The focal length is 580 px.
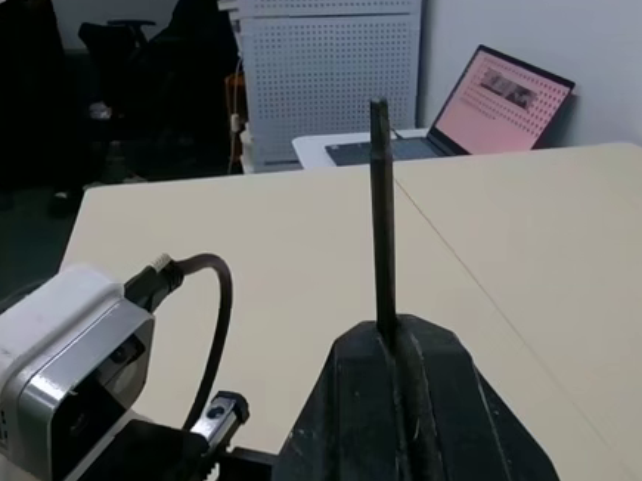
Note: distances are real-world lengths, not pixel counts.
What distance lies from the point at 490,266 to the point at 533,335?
106mm

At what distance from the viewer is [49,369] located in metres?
0.142

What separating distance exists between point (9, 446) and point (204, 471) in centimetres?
5.8

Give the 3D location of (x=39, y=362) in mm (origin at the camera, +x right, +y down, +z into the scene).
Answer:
(-71, 31, 144)

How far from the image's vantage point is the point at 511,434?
0.065 metres

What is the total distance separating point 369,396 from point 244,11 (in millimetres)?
1276

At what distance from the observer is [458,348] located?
0.077 meters

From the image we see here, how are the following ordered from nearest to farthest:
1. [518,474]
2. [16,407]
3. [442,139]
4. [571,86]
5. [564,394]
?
[518,474], [16,407], [564,394], [571,86], [442,139]

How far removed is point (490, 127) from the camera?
3.448 feet

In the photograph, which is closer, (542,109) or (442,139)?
(542,109)

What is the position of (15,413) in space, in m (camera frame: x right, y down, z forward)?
(-0.075, 0.042, 0.139)

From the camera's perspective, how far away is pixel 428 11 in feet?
4.393

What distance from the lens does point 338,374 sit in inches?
2.89

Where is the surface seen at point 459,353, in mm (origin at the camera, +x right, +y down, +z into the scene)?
(18, 15, 76)

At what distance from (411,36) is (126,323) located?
1294 mm

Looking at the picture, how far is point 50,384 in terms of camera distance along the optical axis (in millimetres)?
139

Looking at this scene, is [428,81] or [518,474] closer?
[518,474]

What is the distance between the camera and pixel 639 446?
1.173 ft

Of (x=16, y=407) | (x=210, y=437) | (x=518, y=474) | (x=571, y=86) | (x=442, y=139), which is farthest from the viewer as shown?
(x=442, y=139)

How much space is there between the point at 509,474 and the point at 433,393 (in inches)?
0.51

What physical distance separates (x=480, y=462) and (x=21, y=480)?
0.475ft

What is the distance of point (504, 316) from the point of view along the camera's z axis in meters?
0.483
